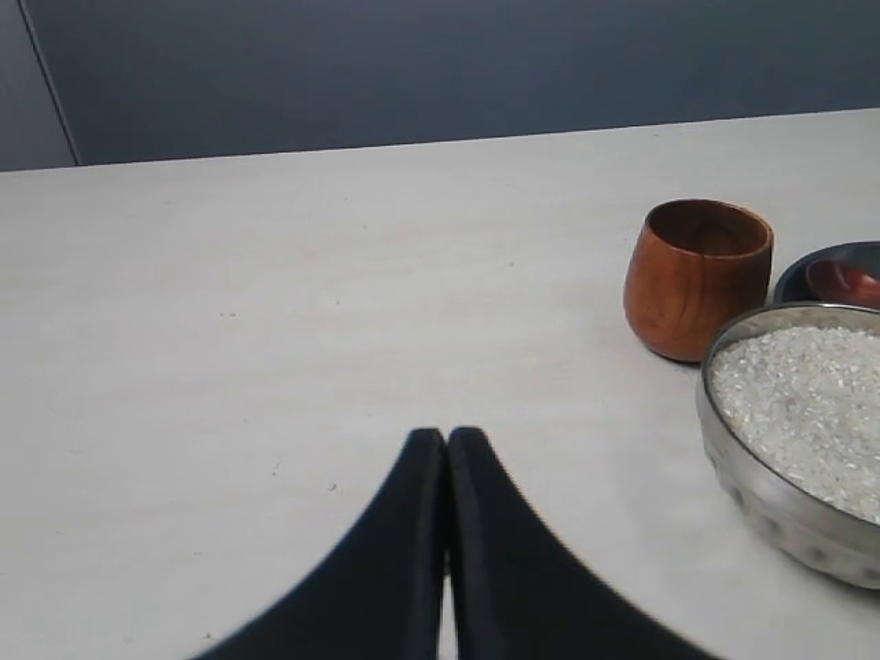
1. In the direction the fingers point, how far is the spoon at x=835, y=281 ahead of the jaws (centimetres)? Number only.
31.0
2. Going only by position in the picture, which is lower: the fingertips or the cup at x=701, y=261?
the fingertips
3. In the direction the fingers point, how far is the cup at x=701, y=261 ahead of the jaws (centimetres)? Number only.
23.2
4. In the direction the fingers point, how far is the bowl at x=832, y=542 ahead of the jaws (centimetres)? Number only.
9.6
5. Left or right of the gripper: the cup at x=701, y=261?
right
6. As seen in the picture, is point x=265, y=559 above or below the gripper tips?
below
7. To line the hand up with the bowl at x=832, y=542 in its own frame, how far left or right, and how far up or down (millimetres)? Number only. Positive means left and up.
[-138, -94]
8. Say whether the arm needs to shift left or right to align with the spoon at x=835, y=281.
right
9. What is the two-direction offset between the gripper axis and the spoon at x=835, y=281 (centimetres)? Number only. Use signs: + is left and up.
[-25.0, -6.9]
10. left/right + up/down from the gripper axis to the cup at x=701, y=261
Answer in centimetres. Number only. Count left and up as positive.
[-13.3, -3.2]
